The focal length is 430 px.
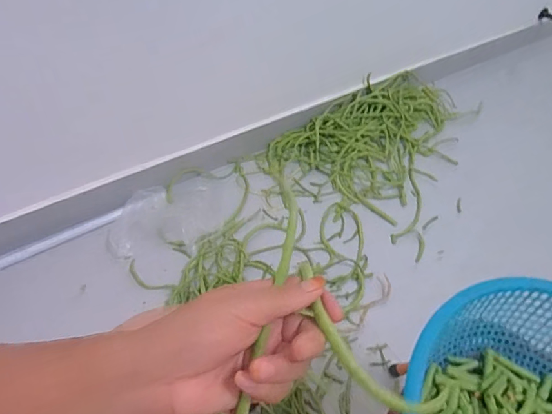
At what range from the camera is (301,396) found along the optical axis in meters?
0.790

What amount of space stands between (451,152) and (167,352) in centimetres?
121.9

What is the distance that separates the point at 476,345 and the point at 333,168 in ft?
2.321

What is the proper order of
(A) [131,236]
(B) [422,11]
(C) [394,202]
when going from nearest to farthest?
1. (A) [131,236]
2. (C) [394,202]
3. (B) [422,11]

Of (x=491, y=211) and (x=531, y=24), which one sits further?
(x=531, y=24)

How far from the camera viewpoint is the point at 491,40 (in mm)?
1600

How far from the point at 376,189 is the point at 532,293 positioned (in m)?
0.668

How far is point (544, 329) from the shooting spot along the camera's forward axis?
53.4cm

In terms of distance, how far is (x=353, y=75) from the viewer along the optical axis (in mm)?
1242

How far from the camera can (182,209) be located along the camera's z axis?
1032 millimetres

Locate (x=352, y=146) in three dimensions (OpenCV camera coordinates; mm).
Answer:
(213, -170, 1212)

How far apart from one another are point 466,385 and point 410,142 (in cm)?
88.0

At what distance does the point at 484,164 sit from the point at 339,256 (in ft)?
1.980

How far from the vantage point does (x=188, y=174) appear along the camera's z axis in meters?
1.099

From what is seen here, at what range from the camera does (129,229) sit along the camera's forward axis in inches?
39.24

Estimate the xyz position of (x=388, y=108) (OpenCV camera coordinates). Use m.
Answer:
(0.335, -0.293, 1.295)

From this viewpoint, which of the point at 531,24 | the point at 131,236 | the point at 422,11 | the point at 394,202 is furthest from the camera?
the point at 531,24

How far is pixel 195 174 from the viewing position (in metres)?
1.109

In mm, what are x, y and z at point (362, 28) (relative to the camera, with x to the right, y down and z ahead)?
(227, -468, 1141)

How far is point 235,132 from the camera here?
112.4 cm

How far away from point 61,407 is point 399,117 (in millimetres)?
1219

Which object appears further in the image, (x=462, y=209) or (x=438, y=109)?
(x=438, y=109)

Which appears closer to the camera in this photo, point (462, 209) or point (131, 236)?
point (131, 236)
